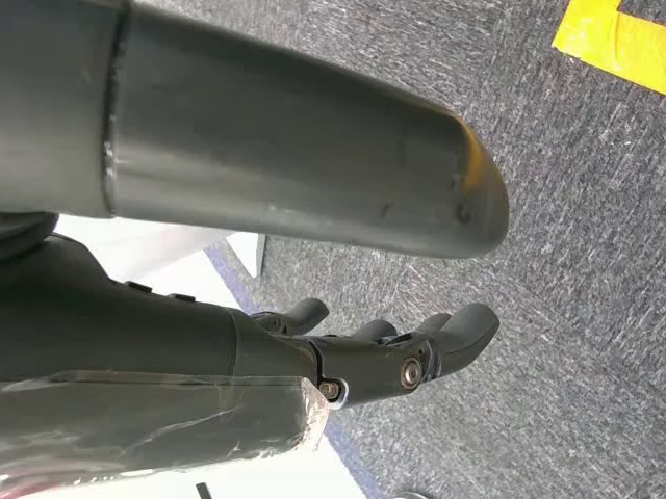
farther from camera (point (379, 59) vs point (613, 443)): point (379, 59)
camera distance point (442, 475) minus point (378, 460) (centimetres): -18.3
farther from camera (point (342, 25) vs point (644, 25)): point (342, 25)
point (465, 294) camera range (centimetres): 73.2
